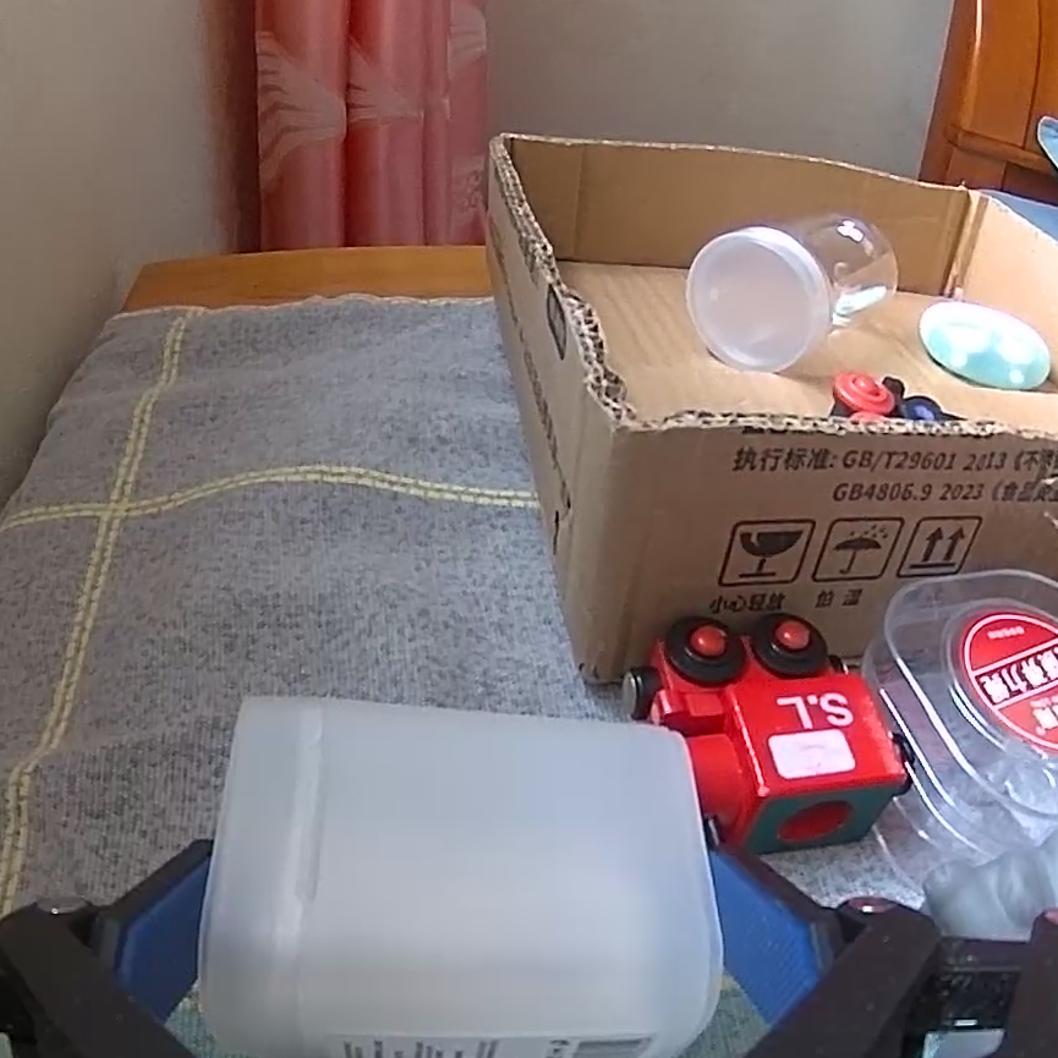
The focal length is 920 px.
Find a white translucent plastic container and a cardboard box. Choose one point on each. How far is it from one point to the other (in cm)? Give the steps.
White translucent plastic container: at (432, 887), depth ≈ 12.5 cm
Cardboard box: at (697, 483), depth ≈ 17.9 cm
Offset in the image plane ≈ 8.4 cm
Depth offset = 17.9 − 12.5 = 5.4 cm
Total distance = √(offset in the image plane² + depth offset²) = √(8.4² + 5.4²) = 10.0 cm
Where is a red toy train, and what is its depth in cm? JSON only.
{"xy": [791, 749], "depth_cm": 17.9}
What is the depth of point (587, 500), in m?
0.194
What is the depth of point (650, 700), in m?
0.201
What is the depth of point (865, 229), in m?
0.320
